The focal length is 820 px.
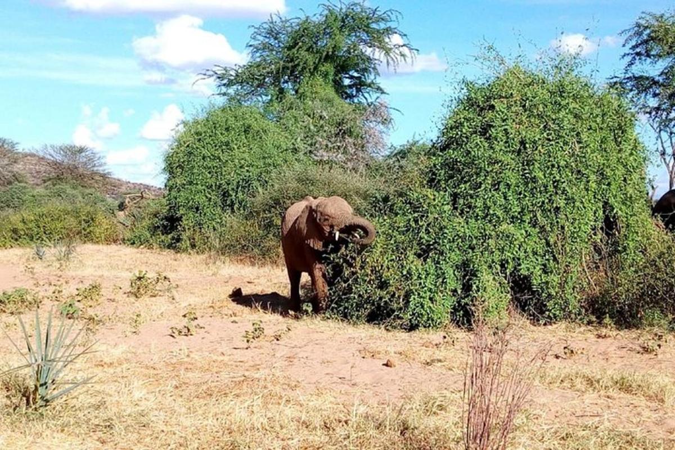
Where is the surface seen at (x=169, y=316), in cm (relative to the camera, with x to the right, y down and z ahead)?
(-231, 126, 1130)

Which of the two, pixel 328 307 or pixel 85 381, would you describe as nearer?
pixel 85 381

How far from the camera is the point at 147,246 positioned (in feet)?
78.8

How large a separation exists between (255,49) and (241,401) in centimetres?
2554

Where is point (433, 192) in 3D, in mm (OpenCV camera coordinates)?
(1245, -427, 10664)

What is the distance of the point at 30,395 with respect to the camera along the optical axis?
6.50 metres

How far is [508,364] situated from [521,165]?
3.25 m

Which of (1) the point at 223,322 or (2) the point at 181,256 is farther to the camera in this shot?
(2) the point at 181,256

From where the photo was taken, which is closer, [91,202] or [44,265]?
[44,265]

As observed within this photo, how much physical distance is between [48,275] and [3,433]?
10266 mm

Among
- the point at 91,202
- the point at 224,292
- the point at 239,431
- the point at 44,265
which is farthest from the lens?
the point at 91,202

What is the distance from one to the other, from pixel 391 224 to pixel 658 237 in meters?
3.63

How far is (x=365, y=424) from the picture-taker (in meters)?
6.19

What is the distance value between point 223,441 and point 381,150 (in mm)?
19859

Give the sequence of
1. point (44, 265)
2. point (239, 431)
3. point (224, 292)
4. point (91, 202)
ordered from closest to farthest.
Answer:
point (239, 431) < point (224, 292) < point (44, 265) < point (91, 202)

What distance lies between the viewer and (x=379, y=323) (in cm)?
1056

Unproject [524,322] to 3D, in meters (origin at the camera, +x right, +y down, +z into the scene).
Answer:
(2.35, 1.22, 10.33)

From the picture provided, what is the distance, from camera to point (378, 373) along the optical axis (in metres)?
8.01

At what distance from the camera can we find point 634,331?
33.0ft

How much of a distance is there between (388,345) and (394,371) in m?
1.19

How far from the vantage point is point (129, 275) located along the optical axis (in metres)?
16.1

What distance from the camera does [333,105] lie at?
2734cm

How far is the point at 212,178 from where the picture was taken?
21.7m
